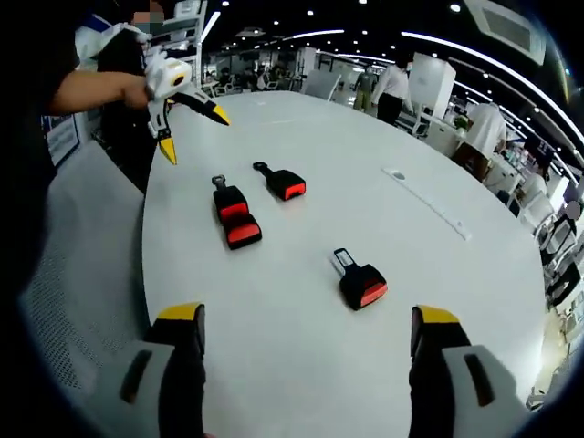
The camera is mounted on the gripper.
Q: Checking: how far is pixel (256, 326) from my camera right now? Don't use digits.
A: nineteen centimetres
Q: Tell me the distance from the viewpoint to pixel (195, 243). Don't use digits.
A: twenty-seven centimetres
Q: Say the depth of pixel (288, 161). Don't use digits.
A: forty-seven centimetres
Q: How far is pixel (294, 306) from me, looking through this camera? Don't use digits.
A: twenty-two centimetres
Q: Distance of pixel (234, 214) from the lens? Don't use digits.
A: twenty-nine centimetres
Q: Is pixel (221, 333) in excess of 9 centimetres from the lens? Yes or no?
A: yes
